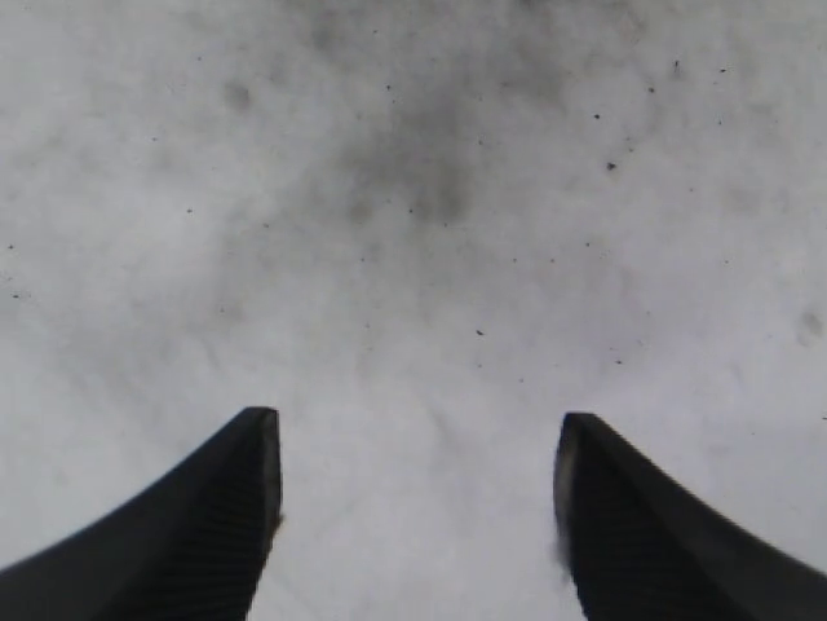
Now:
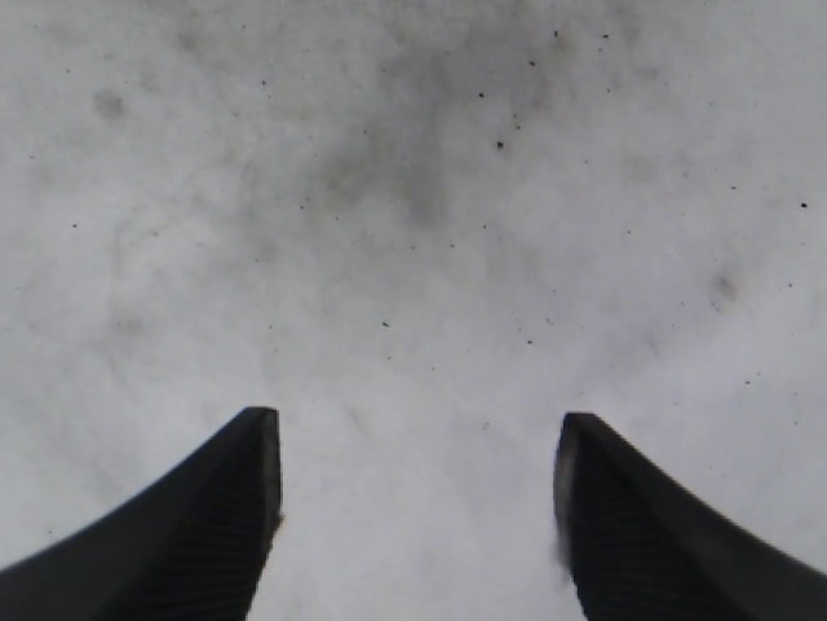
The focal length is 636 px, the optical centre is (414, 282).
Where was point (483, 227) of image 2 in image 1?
[586, 245]
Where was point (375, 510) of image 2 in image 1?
[451, 515]
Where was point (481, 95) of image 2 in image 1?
[597, 116]
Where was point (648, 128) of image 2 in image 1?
[755, 162]
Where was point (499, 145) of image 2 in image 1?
[610, 166]
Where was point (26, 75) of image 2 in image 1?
[159, 59]
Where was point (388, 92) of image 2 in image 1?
[508, 106]
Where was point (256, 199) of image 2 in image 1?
[368, 200]
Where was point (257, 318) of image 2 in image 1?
[356, 316]
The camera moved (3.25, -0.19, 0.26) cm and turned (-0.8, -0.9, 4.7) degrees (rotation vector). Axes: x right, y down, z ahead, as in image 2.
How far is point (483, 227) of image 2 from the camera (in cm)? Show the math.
Match in image 1: (586, 245)
Lens distortion: small
Without the rotation = (586, 245) rotated by (0.8, 0.9, -4.7) degrees = (593, 221)
Parallax in x = 593 - 483 = 110 px
Pixels from centre = 593 - 414 = 179 px
Depth = (focal length · move right - pixels from centre · move ahead) / parallax = (636 · 3.25 - 179 · 0.26) / 110 = (2067 - 46.54) / 110 = 2020.46 / 110 = 18.4 cm
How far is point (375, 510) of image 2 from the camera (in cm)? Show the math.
Match in image 1: (451, 515)
Lens distortion: small
Without the rotation = (451, 515) rotated by (0.8, 0.9, -4.7) degrees = (479, 501)
Parallax in x = 479 - 375 = 104 px
Pixels from centre = 479 - 414 = 65 px
Depth = (focal length · move right - pixels from centre · move ahead) / parallax = (636 · 3.25 - 65 · 0.26) / 104 = (2067 - 16.9) / 104 = 2050.1 / 104 = 19.7 cm
